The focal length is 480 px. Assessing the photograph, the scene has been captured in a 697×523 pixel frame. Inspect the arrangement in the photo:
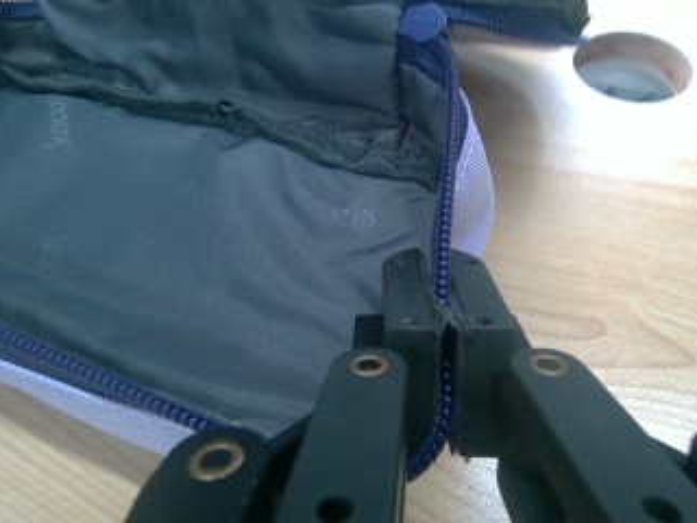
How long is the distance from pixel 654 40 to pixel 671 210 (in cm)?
10.2

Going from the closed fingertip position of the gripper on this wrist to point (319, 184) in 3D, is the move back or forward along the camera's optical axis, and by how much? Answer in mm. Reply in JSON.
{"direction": "forward", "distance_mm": 39}

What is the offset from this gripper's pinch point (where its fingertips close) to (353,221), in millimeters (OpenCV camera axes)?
(-17, -18, 25)

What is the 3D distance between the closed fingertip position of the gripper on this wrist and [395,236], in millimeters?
24

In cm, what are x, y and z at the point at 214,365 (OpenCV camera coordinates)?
(-3.0, 2.3, 10.9)

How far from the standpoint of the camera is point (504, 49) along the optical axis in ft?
0.70

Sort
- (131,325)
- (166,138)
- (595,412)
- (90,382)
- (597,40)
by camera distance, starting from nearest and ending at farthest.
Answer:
(595,412) < (90,382) < (131,325) < (166,138) < (597,40)

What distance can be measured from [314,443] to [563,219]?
13.7 centimetres

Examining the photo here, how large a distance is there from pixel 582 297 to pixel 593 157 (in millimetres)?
62

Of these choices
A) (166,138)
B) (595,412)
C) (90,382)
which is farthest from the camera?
(166,138)

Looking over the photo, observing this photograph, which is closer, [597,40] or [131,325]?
[131,325]

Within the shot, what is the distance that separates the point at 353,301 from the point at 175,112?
117 mm

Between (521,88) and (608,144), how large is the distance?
0.05m

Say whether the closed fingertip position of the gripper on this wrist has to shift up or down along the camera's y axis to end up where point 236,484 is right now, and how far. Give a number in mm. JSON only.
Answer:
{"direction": "down", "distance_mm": 19}

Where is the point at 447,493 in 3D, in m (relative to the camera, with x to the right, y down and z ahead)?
(0.026, 0.061, 0.123)

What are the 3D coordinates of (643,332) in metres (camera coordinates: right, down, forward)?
(0.090, 0.022, 0.136)

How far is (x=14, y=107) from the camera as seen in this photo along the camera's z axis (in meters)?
0.20

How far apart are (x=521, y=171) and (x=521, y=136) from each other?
0.02 meters

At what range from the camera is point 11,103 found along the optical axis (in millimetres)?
200

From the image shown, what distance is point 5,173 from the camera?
183 mm

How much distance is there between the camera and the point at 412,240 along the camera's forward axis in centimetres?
13.0

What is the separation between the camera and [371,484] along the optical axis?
0.05 m

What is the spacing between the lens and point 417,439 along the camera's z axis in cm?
7.5

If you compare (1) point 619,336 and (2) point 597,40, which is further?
(2) point 597,40

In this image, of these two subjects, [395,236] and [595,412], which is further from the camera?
[395,236]

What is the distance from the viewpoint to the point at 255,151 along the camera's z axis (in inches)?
6.59

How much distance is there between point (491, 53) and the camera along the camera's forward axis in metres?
0.21
